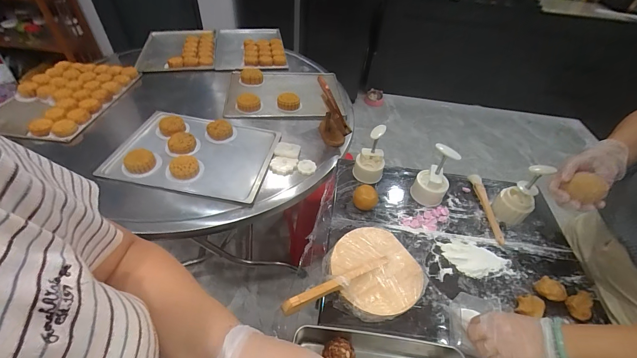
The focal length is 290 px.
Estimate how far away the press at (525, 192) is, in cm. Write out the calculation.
Opposite edges: (553, 166), (498, 221)
True size ≈ 18.2 cm
Size in the image = √((553 − 498)² + (221 − 166)²) = 78 px
Distance = focal length × true size ÷ size in the image = 290 × 18.2 ÷ 78 = 67.7 cm
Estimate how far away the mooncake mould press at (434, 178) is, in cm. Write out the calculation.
Opposite edges: (450, 147), (421, 205)
True size ≈ 15.7 cm
Size in the image = √((450 − 421)² + (205 − 147)²) = 65 px
Distance = focal length × true size ÷ size in the image = 290 × 15.7 ÷ 65 = 70.0 cm
